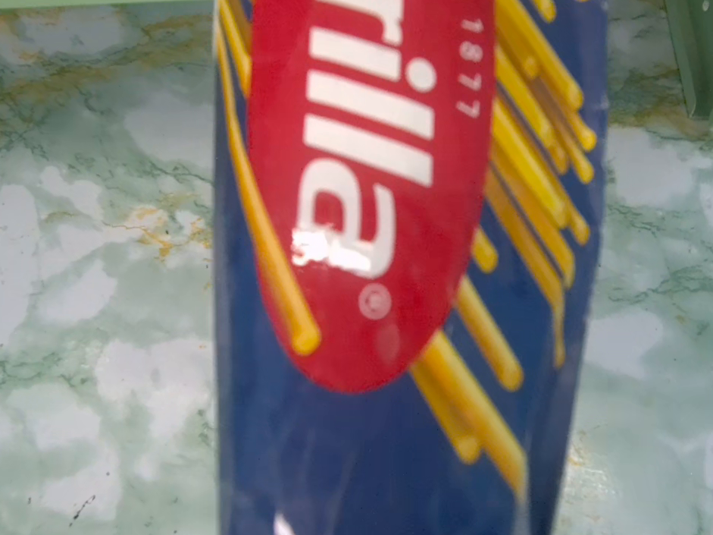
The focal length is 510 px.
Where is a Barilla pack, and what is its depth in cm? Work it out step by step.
Location: (409, 7)
Endpoints: (217, 226), (597, 228)
Size in the image = sqrt((597 - 217)^2 + (228 - 226)^2) = 380 px
Actual size: about 4.8 cm
Distance = focal length * actual size / size in the image = 510 * 4.8 / 380 = 6.4 cm
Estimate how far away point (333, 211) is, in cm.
6.0
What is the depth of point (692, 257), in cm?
25.0
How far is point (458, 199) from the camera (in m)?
0.061
